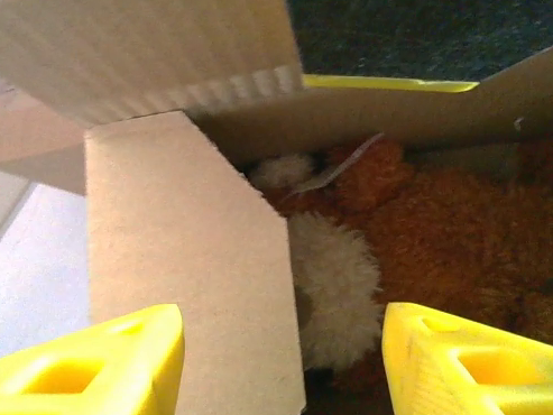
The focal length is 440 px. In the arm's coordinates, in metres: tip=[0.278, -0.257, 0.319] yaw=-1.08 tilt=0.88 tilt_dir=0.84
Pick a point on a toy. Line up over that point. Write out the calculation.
Toy: pixel (455, 228)
Going straight down, the gripper lands at: (426, 322)
Offset right in the image ≈ 0.035 m
Offset up in the image ≈ 0.042 m
Image right, in the arm's axes = (cos(yaw), sin(yaw)) = (cos(-1.08), sin(-1.08)) = (0.471, -0.882)
Image up, in the arm's axes = (-sin(yaw), cos(yaw)) = (0.882, 0.471)
Move = offset right * image right + offset up * image up = 0.035 * (0.471, -0.882) + 0.042 * (0.882, 0.471) = (0.054, -0.011) m
Target = tip + move = (0.278, -0.257) + (0.054, -0.011) = (0.332, -0.268) m
Length of the move = sqrt(0.054^2 + (-0.011)^2) = 0.055 m
Lined up before the move (within 0.02 m)? 0.055 >= 0.02, so no
